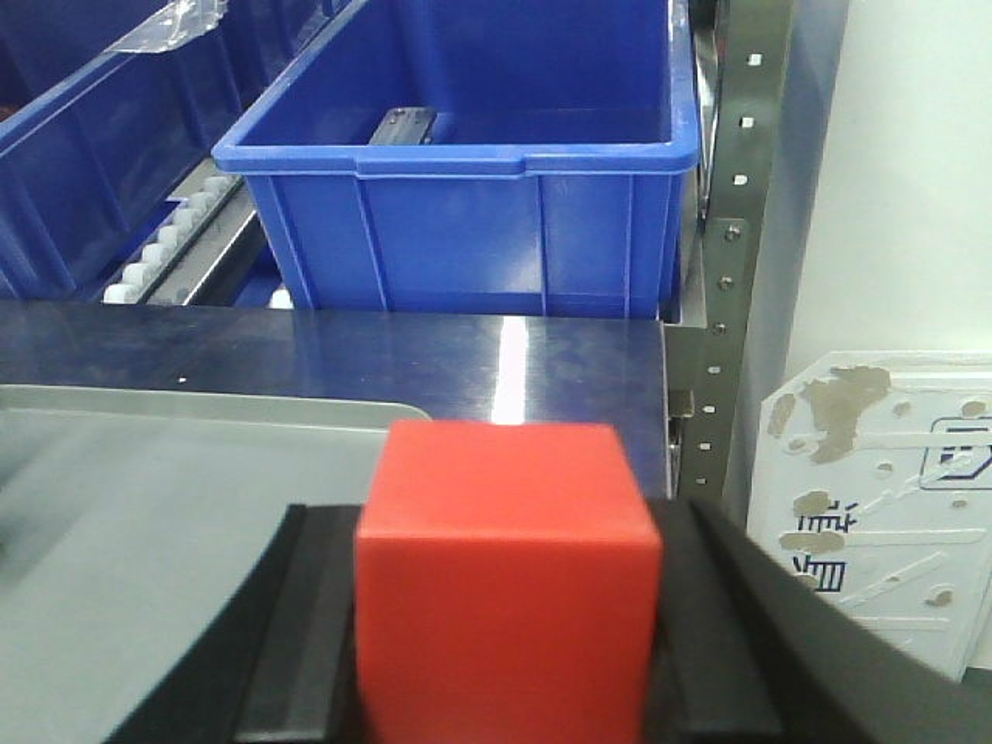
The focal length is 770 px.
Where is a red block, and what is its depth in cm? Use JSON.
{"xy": [507, 566], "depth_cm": 8.2}
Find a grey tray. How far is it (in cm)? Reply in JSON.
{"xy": [143, 499], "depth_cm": 44.6}
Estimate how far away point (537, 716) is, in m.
0.091
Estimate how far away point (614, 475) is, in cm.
9.6
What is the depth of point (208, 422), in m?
0.504
